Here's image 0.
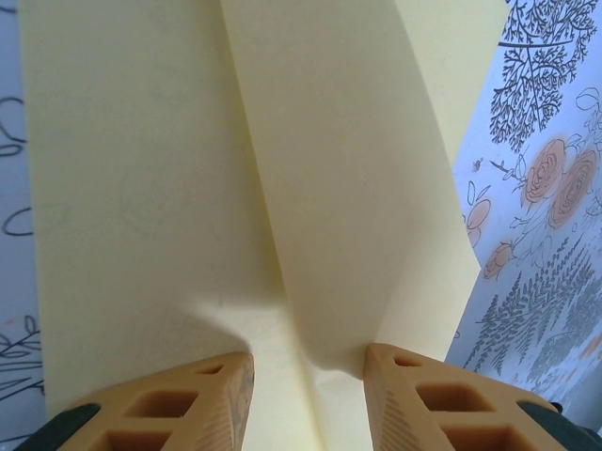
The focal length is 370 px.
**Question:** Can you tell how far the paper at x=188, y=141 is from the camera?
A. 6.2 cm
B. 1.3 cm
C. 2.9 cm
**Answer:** A

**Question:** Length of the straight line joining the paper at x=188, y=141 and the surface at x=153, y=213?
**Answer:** 1.4 cm

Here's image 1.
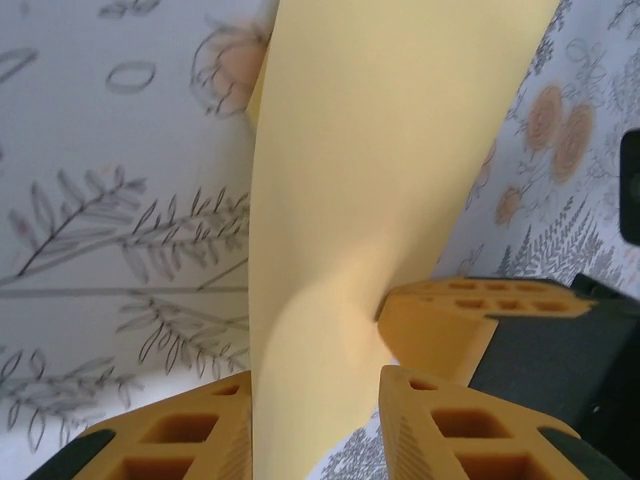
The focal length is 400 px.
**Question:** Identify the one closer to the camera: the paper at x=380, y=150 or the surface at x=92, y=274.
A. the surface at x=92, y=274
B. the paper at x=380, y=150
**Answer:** A

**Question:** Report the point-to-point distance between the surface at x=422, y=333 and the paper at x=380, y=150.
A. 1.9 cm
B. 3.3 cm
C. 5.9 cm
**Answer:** C

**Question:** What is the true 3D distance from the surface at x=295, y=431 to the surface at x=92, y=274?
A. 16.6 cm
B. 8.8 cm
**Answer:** B

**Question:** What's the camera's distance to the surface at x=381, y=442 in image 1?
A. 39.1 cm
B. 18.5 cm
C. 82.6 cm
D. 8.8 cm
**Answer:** B

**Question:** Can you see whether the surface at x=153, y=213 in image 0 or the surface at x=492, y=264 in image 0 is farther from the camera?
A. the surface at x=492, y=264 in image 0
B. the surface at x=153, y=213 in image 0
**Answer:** A

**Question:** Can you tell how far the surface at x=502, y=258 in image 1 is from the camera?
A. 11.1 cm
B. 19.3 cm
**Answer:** B

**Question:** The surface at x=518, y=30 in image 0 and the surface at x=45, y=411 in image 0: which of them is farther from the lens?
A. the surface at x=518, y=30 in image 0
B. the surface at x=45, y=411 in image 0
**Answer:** A

